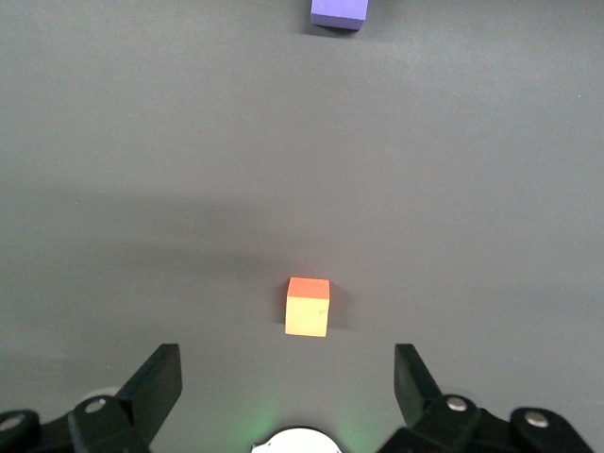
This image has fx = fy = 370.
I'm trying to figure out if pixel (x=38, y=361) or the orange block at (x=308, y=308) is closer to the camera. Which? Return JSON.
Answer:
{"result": "orange block at (x=308, y=308)"}
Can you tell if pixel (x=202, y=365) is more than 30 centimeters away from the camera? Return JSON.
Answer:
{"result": true}
